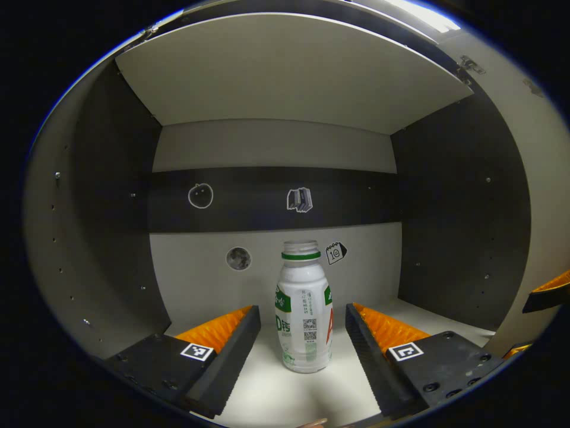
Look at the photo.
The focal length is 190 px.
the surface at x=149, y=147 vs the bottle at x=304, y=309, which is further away surface at x=149, y=147
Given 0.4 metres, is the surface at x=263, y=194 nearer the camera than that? yes
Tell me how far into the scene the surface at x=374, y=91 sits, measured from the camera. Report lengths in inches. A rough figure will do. 8
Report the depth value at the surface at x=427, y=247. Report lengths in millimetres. 278
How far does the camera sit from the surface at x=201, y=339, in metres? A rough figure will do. 0.09
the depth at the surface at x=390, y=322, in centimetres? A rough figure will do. 9
